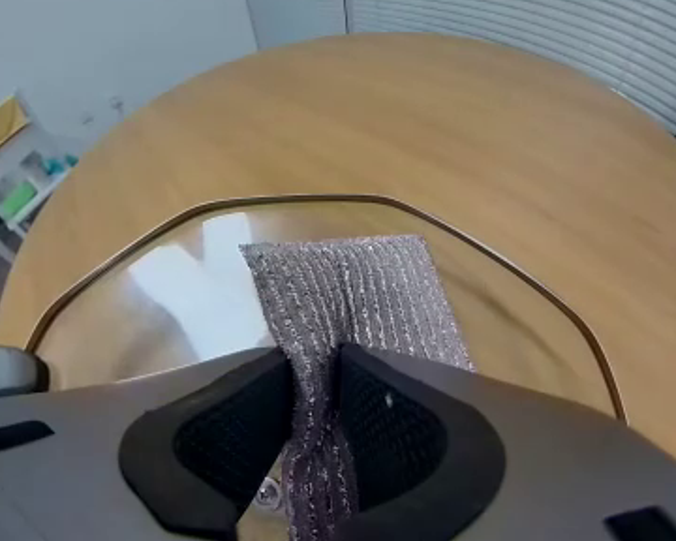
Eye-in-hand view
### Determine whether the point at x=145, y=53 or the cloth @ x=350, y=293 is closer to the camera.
cloth @ x=350, y=293

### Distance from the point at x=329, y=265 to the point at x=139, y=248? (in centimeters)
22.0

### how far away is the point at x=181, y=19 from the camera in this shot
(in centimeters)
117.2

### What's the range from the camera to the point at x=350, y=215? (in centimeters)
23.5

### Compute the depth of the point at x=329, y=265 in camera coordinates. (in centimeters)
11.8

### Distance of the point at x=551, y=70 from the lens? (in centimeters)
36.2

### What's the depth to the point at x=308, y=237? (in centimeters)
22.8

